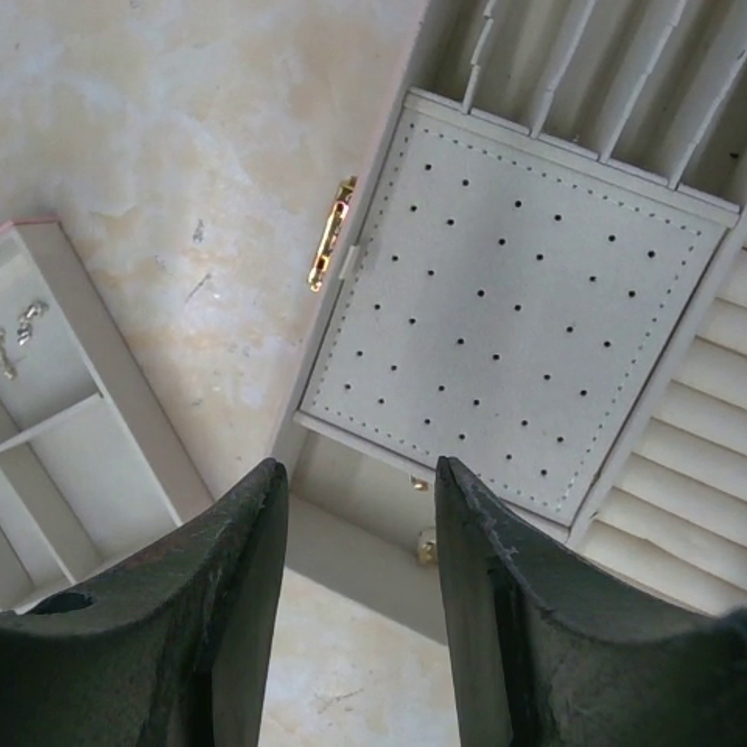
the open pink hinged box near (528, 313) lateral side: right
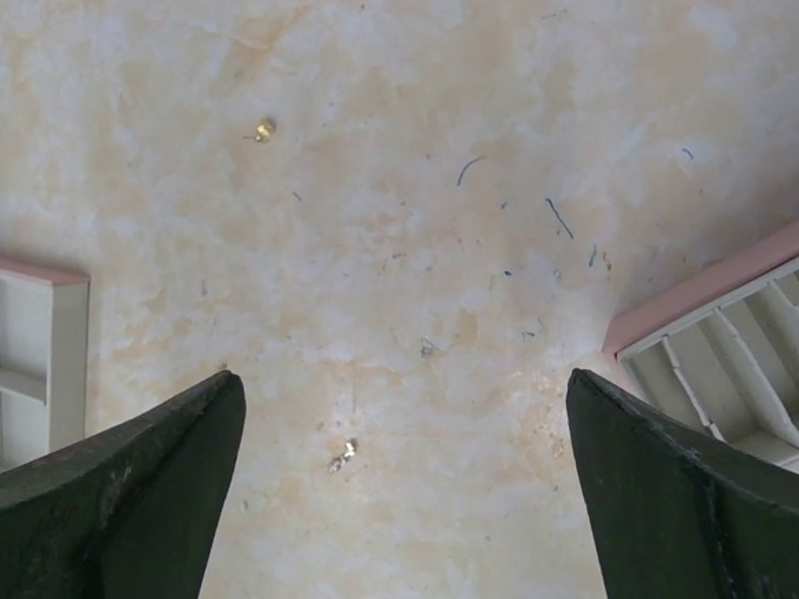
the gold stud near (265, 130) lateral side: left
